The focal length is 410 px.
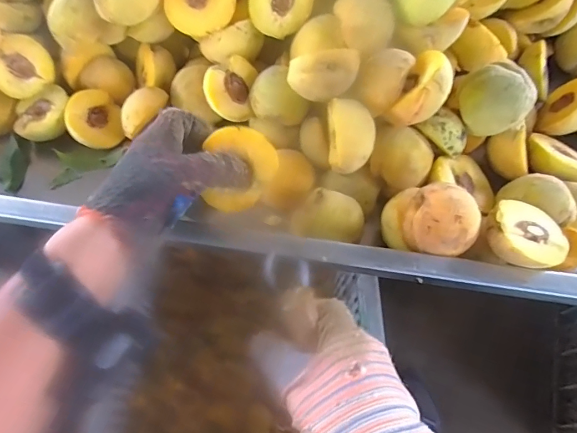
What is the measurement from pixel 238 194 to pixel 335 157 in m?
0.104

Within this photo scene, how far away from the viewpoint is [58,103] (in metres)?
0.452

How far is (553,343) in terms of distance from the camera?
757 mm

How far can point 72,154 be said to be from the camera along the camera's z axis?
456 millimetres

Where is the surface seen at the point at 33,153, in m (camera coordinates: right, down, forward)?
(-0.313, -0.078, 0.479)

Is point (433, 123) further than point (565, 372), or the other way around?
point (565, 372)

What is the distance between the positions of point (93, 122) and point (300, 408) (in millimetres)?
383

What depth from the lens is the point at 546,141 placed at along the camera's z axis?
17.88 inches

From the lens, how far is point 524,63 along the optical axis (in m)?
0.507

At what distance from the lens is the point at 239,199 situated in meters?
0.346

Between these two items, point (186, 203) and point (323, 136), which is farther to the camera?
point (323, 136)

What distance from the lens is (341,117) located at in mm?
383

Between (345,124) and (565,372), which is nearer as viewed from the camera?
(345,124)

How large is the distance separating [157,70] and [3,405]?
0.369 meters

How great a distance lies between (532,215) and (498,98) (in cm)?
11.3

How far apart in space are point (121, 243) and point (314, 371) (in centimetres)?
15.6

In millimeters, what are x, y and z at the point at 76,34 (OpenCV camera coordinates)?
(-225, -193, 423)

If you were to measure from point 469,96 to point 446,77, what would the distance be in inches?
2.06

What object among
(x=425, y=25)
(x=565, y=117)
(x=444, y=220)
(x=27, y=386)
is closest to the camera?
(x=27, y=386)

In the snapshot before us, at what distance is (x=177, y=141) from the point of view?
329 millimetres

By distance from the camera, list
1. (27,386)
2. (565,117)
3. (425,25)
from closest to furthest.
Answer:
1. (27,386)
2. (425,25)
3. (565,117)

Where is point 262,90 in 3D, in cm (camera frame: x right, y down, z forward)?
(-2.7, -12.8, 42.0)

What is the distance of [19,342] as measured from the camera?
0.760 ft
